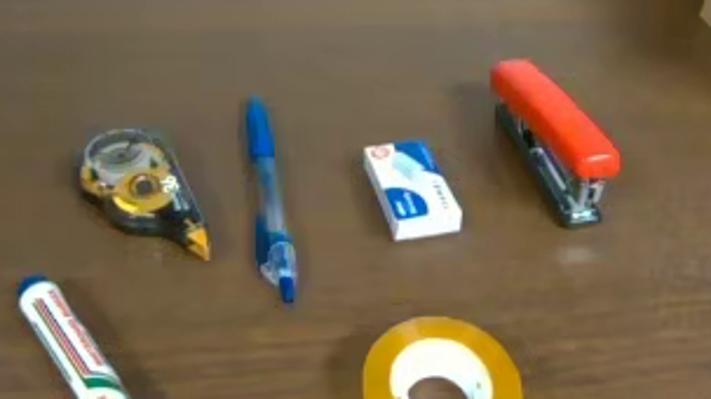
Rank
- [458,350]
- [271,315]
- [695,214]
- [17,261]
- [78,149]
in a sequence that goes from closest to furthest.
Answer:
[458,350]
[271,315]
[17,261]
[695,214]
[78,149]

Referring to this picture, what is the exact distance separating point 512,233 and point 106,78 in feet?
0.812

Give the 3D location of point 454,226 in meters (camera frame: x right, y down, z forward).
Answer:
(0.044, 0.012, 0.341)

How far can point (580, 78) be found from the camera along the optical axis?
44.1cm

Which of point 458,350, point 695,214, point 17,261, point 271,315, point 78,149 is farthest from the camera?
point 78,149

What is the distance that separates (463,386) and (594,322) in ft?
0.236

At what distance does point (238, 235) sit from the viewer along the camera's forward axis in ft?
1.129

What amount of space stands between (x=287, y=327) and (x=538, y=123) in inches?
6.00

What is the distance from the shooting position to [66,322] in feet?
0.942

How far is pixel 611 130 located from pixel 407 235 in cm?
14.3

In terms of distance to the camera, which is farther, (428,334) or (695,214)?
(695,214)

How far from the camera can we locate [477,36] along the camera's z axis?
47.7 cm

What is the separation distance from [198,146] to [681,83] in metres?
0.278

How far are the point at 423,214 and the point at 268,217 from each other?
6.9 centimetres

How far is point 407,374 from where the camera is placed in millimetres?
272

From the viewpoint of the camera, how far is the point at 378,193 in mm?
345

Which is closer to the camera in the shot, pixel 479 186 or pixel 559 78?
pixel 479 186

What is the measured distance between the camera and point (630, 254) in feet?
1.109

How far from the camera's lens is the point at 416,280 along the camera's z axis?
12.79 inches

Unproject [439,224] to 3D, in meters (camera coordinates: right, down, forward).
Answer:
(0.037, 0.010, 0.337)

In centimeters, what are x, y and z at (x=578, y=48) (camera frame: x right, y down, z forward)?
(13.8, -9.4, 46.9)

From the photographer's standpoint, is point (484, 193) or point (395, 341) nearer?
point (395, 341)

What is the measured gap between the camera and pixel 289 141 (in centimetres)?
39.5
